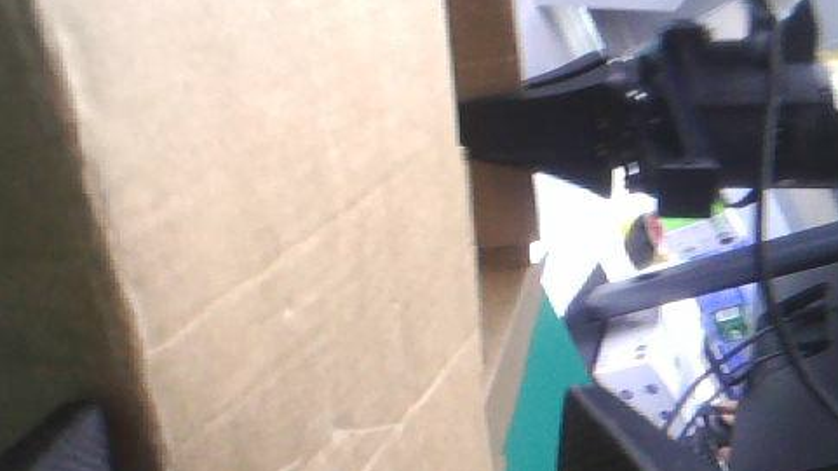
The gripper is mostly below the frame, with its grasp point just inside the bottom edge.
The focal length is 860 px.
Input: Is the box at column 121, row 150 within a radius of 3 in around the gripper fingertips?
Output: yep
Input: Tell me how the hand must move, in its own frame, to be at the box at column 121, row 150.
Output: left: 1.1 in; up: 1.6 in; forward: 0.3 in
